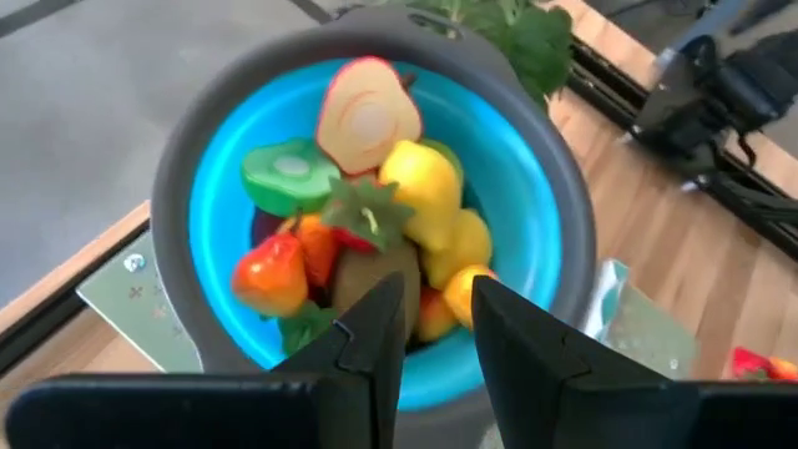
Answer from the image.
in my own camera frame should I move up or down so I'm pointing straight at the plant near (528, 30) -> up
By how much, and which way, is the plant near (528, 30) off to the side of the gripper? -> 0.073 m to the right
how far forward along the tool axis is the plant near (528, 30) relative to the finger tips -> 0.198 m
